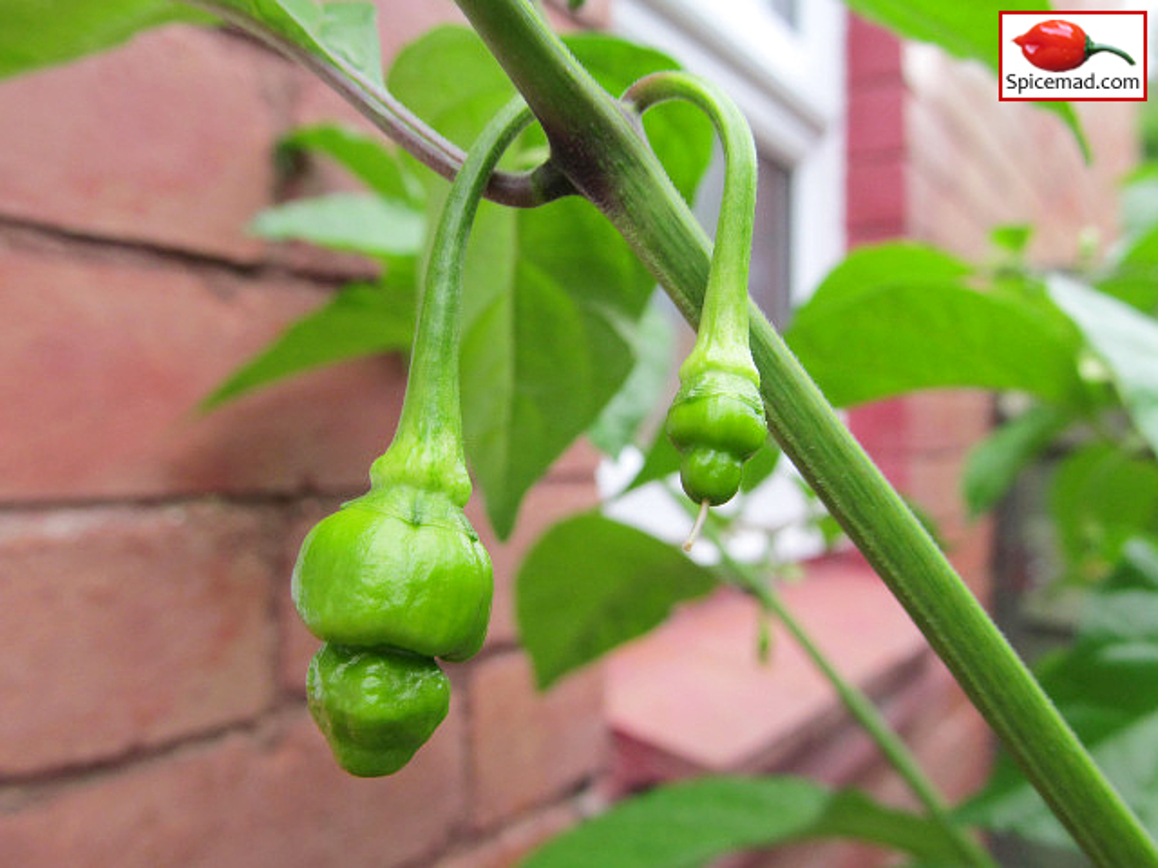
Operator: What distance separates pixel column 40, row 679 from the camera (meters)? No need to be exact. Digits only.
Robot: 0.25
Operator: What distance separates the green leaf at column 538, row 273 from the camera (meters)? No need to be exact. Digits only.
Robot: 0.21
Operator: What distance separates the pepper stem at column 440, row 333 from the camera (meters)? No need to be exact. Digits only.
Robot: 0.14
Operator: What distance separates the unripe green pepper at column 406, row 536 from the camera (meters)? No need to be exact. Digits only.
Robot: 0.14
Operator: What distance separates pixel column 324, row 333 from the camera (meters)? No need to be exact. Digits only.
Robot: 0.27
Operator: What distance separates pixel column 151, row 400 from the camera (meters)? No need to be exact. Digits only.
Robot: 0.27
